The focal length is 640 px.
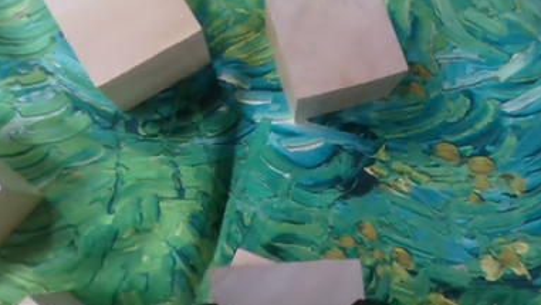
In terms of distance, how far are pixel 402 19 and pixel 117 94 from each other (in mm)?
175

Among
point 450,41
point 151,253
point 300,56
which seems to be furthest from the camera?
point 450,41

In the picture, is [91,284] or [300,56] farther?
[91,284]

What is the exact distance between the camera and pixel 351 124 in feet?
1.23

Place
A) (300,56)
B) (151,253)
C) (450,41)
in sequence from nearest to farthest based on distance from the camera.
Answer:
(300,56) → (151,253) → (450,41)

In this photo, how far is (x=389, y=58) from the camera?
32.0cm

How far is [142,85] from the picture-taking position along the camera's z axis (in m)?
0.35

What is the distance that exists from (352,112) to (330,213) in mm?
61

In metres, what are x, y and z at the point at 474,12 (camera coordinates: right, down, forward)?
(0.125, -0.086, 0.386)

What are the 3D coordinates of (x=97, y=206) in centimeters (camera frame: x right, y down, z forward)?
(-9.7, 3.0, 36.5)

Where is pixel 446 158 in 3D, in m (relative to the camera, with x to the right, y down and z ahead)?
(0.103, 0.003, 0.372)

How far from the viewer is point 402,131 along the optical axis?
37.5 cm

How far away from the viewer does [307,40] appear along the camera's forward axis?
0.32 metres

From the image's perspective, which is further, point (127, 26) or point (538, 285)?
point (538, 285)

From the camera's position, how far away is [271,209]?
0.37m

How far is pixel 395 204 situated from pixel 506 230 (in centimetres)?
6.5

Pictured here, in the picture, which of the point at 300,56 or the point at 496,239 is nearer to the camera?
the point at 300,56

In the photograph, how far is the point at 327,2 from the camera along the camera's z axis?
1.065 ft

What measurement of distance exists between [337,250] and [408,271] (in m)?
0.04

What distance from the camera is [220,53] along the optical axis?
14.91 inches

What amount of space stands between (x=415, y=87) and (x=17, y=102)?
0.23m

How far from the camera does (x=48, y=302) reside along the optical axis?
1.040 feet

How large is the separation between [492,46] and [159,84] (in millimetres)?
200
